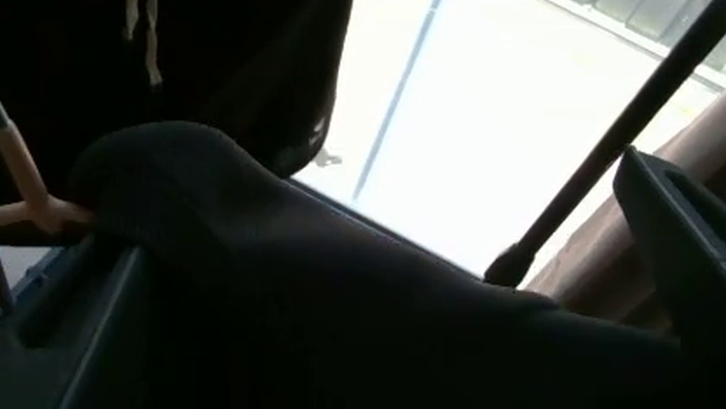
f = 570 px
Input: Distance of the spot at pixel (238, 119) from the lens? Round it.
Output: about 67 cm
Input: What's the depth of the spot at pixel (308, 35) in this frame? Round it.
Output: about 63 cm
Input: How far away does the spot at pixel (11, 296) sit from the point where this was shot? Round it.
Output: about 111 cm
Input: For this image, determine the depth of the spot at pixel (41, 27). Round it.
Output: about 50 cm
